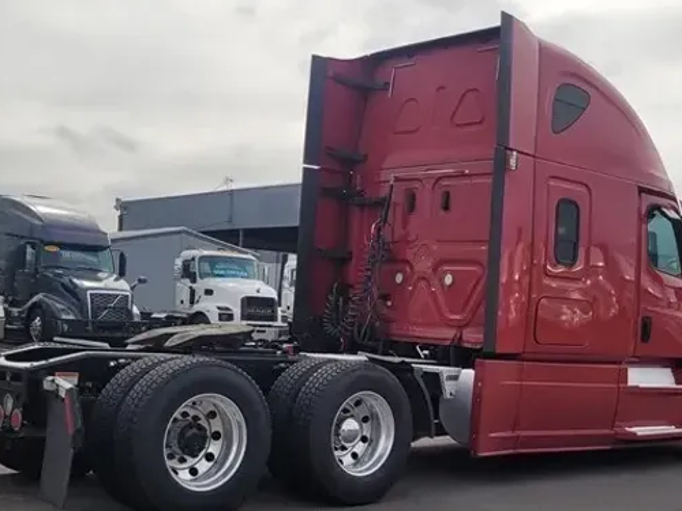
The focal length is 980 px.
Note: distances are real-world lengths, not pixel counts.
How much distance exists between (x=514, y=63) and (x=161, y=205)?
43.3 meters

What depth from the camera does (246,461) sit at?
6342 millimetres

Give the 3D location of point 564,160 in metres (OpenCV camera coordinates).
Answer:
(1.93, -0.83, 8.38)

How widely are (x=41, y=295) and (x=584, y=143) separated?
15878mm

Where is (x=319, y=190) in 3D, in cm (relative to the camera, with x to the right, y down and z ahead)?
(-20, -62, 927)

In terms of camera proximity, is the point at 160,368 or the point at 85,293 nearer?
the point at 160,368

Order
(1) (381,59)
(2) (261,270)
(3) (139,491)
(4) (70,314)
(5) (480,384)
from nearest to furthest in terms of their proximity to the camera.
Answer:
(3) (139,491), (5) (480,384), (1) (381,59), (4) (70,314), (2) (261,270)

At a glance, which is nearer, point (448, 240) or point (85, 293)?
point (448, 240)

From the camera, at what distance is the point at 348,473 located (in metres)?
6.86

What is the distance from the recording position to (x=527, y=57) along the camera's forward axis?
7927 millimetres

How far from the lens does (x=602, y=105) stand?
8.83 m

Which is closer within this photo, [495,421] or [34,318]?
[495,421]

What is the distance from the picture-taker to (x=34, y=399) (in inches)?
251

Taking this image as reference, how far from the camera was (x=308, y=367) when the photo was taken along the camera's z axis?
23.3 feet

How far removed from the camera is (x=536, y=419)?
8.12 m

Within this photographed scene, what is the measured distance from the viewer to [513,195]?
7.86 m

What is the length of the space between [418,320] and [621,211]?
7.11ft

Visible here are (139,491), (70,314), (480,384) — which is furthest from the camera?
(70,314)

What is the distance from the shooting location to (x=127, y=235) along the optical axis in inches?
1362

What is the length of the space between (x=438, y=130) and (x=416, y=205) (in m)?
0.71

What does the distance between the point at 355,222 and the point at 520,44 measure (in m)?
2.44

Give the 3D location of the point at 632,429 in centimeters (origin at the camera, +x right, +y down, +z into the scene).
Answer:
(272, 163, 901)

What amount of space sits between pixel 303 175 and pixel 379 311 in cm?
148
